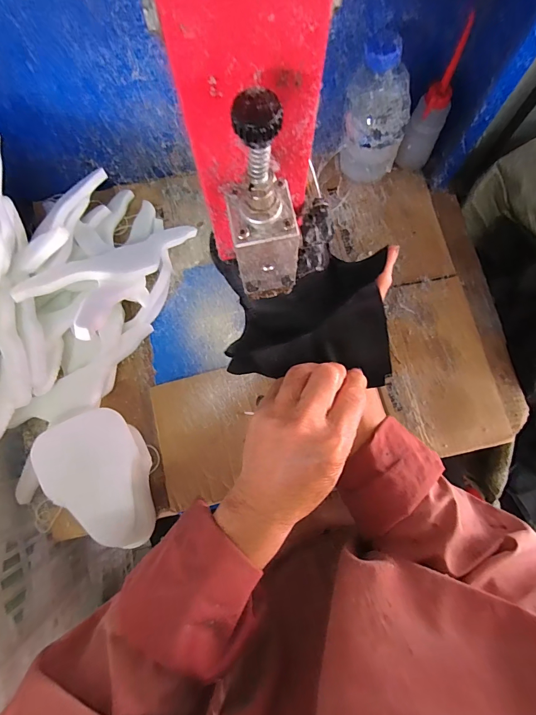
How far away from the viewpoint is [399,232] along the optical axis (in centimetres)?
53.7

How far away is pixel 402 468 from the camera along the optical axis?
32.1cm

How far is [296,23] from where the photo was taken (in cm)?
12.4

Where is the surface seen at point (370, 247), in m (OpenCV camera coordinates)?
(0.151, -0.161, 0.532)

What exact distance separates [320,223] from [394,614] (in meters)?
0.262

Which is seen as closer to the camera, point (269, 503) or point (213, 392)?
point (269, 503)

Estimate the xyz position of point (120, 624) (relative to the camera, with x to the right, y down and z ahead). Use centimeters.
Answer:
(-10.7, 19.4, 26.3)

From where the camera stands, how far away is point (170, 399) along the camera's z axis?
1.537ft

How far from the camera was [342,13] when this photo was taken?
398mm

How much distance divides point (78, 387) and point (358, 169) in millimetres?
491

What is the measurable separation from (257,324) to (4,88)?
1.312ft

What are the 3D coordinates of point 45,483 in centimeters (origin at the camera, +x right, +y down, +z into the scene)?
(-24.0, 13.6, 39.0)

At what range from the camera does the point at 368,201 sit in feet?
1.811

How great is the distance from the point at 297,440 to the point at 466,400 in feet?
1.109

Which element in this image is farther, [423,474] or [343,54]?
[343,54]

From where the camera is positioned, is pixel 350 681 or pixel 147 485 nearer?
pixel 350 681

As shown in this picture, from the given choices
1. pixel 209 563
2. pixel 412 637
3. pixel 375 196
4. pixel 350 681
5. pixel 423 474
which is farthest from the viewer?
pixel 375 196

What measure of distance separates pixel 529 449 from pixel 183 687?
0.590m

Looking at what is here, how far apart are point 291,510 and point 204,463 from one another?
210mm

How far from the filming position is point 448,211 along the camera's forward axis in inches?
21.75

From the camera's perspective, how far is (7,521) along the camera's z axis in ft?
1.552

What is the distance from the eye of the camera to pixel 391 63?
1.344ft

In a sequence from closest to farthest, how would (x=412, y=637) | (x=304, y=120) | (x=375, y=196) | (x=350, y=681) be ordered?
(x=304, y=120) → (x=350, y=681) → (x=412, y=637) → (x=375, y=196)
